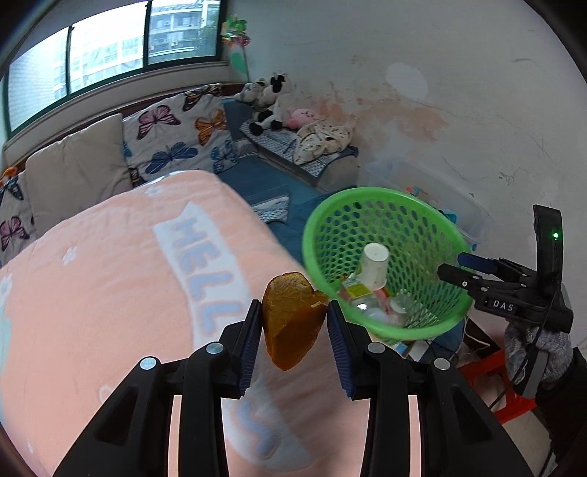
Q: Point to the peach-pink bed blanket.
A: 110,275
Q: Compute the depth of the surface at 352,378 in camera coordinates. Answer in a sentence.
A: The depth of the surface at 352,378 is 6.4 cm.
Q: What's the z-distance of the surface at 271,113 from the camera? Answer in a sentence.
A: The surface at 271,113 is at a depth of 107.6 cm.
